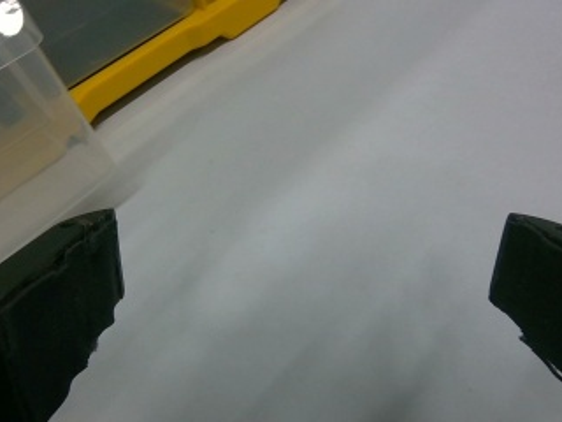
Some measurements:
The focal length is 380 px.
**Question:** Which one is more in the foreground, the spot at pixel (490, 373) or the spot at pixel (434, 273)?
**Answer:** spot at pixel (490, 373)

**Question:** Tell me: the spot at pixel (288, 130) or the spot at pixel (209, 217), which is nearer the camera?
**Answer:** spot at pixel (209, 217)

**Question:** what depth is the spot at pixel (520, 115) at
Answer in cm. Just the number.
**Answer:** 19.4

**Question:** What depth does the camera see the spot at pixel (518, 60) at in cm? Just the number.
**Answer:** 21.9

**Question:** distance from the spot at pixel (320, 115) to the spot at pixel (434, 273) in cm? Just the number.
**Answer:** 10.7

